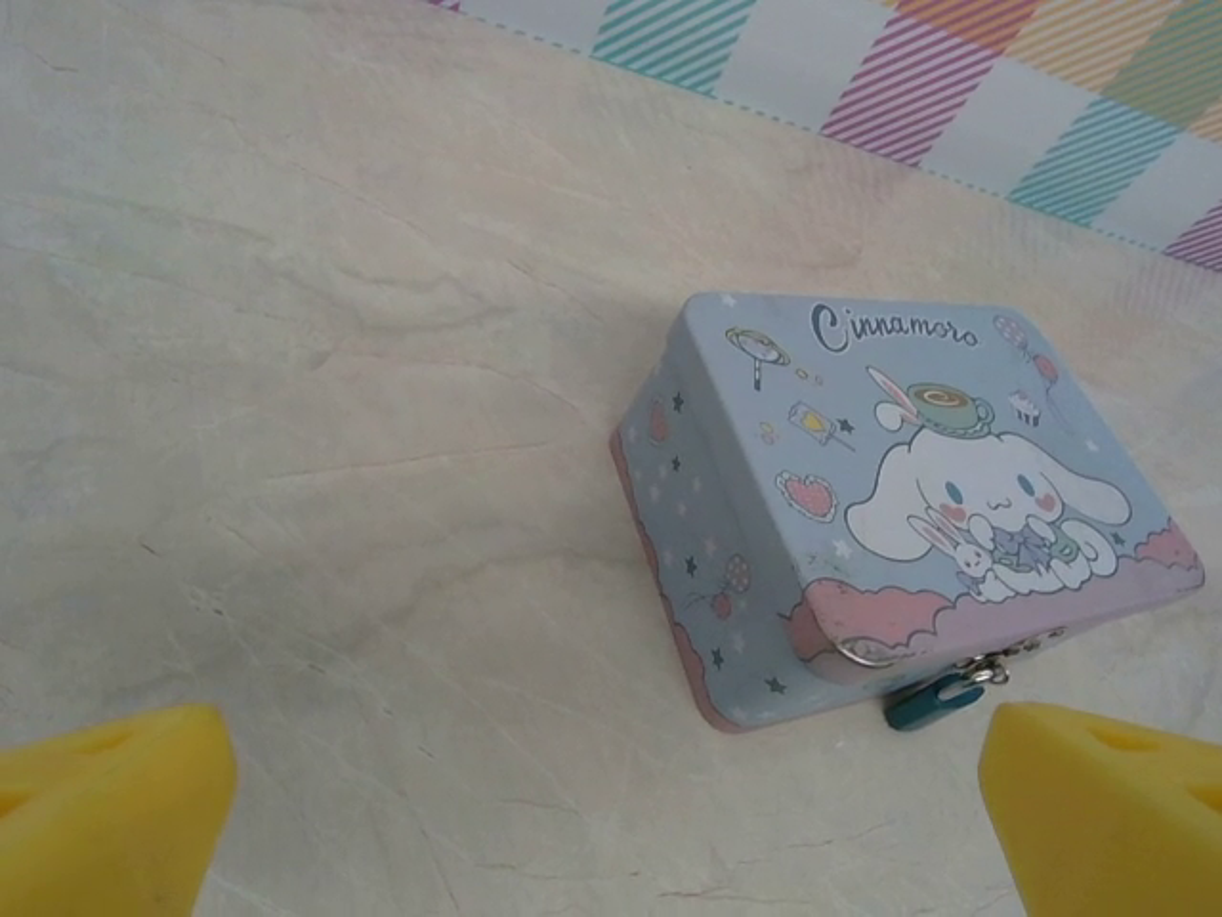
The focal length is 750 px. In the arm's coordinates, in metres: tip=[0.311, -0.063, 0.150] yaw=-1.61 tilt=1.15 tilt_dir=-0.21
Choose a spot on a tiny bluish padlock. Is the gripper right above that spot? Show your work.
Tiny bluish padlock: at (934, 705)
Where the gripper would land: (422, 900)
Gap right in the picture ~ 0.161 m
Gap up in the picture ~ 0.059 m
Picture right, in the arm's axes = (cos(yaw), sin(yaw)) = (cos(-1.61), sin(-1.61)) = (-0.039, -0.999)
Picture up, in the arm's axes = (-sin(yaw), cos(yaw)) = (0.999, -0.039)
Move = gap right * picture right + gap up * picture up = 0.161 * (-0.039, -0.999) + 0.059 * (0.999, -0.039) = (0.053, -0.163) m
Goal = tip + move = (0.311, -0.063) + (0.053, -0.163) = (0.364, -0.226) m
Distance to move = sqrt(0.053**2 + (-0.163)**2) = 0.171 m
Lined up (within 0.02 m)? 0.171 >= 0.02, so no
